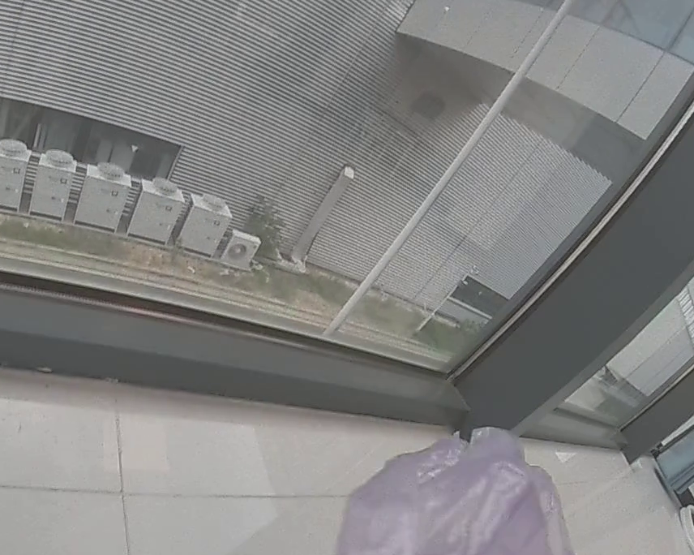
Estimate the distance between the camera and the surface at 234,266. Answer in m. It's 0.495 metres away.
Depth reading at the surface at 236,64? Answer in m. Somewhere near 0.379 metres.
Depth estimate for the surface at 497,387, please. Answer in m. Approximately 0.736 metres.
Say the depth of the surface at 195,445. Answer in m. The depth is 0.385 metres.
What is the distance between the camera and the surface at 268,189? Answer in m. I'd estimate 0.465 metres.
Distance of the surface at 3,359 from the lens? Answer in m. That's 0.300 metres.
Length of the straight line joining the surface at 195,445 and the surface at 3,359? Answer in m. About 0.216 metres, straight-line.
